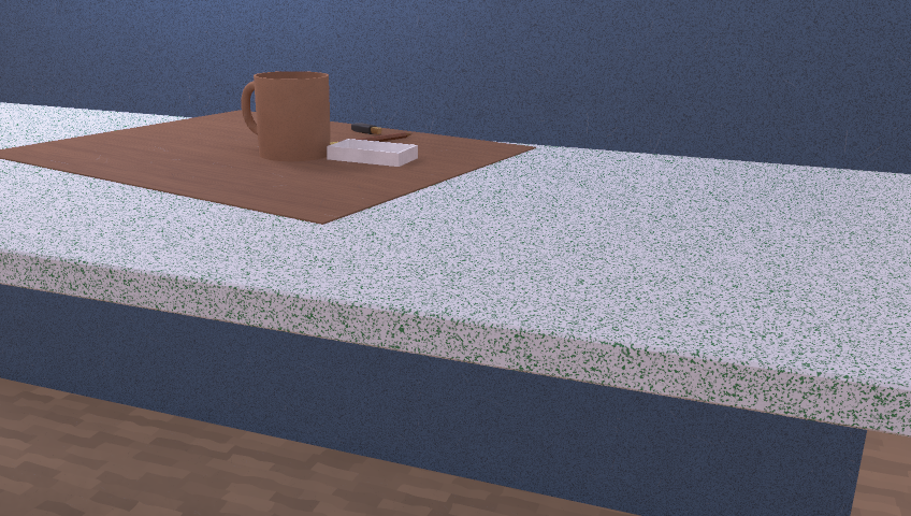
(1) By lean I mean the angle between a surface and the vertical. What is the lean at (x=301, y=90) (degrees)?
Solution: about 0°
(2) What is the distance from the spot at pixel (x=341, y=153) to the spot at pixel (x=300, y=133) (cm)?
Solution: about 4.7 centimetres
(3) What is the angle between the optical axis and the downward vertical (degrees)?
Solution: about 71°
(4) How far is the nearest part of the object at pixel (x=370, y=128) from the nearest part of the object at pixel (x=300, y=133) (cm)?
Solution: about 10.6 centimetres
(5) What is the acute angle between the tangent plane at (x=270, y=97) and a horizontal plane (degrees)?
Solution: about 90°
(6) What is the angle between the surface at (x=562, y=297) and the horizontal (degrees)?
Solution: about 0°
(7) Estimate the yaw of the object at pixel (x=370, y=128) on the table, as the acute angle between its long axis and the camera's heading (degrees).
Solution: about 50°
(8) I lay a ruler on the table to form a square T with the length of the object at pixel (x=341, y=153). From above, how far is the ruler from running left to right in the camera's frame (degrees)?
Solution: about 69°
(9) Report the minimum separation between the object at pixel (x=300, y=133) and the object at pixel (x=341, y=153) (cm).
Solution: about 0.7 centimetres
